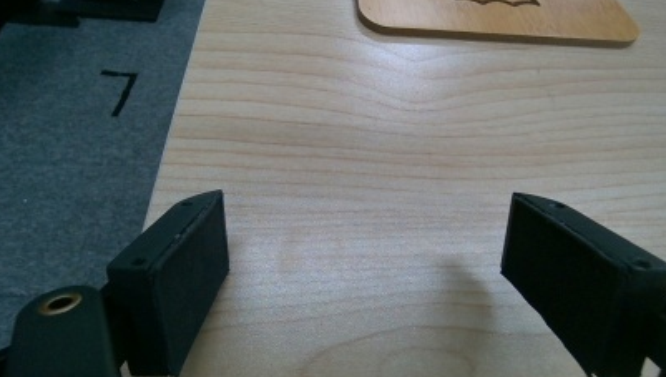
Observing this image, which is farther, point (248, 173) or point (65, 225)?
point (65, 225)

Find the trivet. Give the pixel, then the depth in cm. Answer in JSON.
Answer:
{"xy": [495, 14], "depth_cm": 17.3}

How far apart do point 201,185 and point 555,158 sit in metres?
0.127

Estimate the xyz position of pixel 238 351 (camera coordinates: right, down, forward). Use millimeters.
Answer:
(-24, 42, 92)

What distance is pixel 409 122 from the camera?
13.7 cm

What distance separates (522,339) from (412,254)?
1.47 inches

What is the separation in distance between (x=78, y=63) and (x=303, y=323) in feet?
4.095

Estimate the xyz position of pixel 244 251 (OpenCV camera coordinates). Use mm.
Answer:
(-26, 18, 105)

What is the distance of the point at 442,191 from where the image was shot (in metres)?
0.122

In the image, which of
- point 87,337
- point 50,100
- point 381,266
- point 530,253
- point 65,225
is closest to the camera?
point 87,337

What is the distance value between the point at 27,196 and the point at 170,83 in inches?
17.45

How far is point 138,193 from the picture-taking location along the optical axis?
834mm

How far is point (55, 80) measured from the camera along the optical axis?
0.993m

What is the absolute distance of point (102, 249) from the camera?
0.758m

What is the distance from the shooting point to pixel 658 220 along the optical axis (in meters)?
0.124

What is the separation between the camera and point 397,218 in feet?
0.378

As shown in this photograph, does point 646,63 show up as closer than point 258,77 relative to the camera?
No

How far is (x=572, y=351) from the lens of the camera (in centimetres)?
7.2
